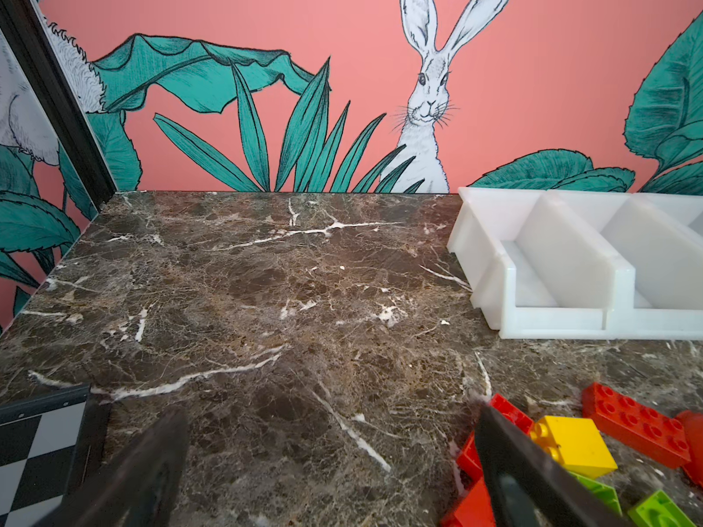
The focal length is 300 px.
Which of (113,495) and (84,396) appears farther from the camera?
(84,396)

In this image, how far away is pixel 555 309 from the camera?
0.31 metres

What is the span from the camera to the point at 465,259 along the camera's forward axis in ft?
1.27

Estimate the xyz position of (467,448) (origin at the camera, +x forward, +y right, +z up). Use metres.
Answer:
(0.239, 0.088, -0.133)

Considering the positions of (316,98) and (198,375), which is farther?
(316,98)

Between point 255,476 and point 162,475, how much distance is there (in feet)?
0.57

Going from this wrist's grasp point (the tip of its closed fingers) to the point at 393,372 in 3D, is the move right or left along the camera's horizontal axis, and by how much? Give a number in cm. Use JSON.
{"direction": "right", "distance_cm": 4.8}

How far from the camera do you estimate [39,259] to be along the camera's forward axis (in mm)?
361

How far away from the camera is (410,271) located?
15.60 inches

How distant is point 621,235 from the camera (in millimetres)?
421

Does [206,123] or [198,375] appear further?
[206,123]

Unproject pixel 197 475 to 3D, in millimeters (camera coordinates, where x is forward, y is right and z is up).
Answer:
(219, -116, -150)

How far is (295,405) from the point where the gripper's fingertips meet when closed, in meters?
0.19

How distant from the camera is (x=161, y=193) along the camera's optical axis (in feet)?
1.51

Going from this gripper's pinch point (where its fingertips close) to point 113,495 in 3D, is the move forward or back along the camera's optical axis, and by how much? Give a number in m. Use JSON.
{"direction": "back", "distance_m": 0.035}

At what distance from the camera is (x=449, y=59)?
43.5 centimetres

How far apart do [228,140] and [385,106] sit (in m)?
0.25

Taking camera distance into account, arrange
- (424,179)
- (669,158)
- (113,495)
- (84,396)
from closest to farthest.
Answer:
(113,495) → (84,396) → (424,179) → (669,158)

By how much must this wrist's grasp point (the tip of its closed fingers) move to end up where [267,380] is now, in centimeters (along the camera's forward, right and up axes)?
(17.8, -7.2, -5.4)

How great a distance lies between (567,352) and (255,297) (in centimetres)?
34.4

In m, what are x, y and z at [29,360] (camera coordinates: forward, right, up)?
(0.258, -0.304, -0.086)

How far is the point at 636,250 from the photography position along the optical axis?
401 mm

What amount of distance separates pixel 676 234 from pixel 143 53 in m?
0.69

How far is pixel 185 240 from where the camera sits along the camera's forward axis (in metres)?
0.39

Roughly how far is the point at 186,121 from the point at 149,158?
0.09 metres

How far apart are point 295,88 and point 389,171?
0.20 m

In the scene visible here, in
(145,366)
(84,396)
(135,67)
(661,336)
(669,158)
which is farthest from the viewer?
(669,158)
